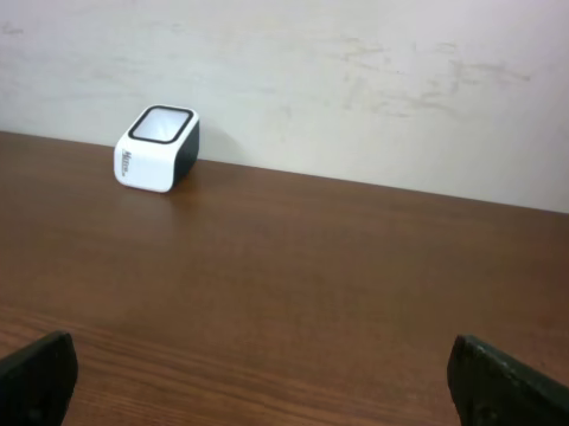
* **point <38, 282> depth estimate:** 0.349 m
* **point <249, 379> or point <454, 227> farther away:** point <454, 227>
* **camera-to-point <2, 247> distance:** 0.386 m
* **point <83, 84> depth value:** 0.618 m
